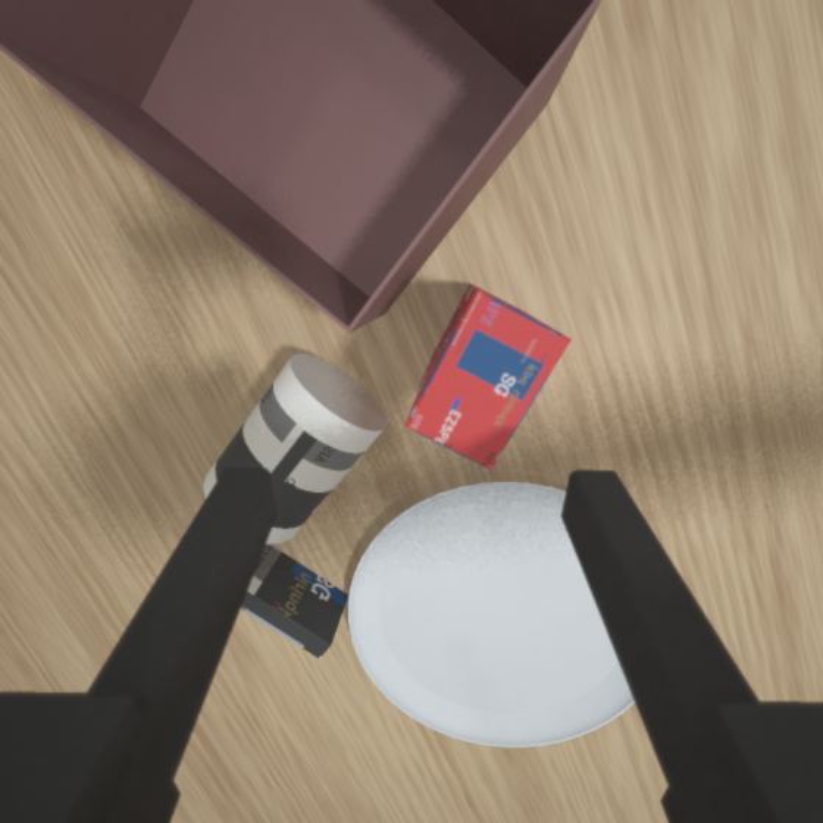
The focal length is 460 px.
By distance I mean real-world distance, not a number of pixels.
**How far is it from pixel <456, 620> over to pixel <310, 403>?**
7 inches.

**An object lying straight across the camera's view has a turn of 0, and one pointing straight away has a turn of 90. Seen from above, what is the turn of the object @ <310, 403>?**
51 deg.

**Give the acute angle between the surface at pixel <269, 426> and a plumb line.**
59 deg.

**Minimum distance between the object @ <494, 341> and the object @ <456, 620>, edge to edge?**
2 inches.

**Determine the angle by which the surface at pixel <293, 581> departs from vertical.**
0 deg.

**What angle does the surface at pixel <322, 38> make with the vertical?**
90 deg.

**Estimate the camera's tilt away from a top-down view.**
18 deg.

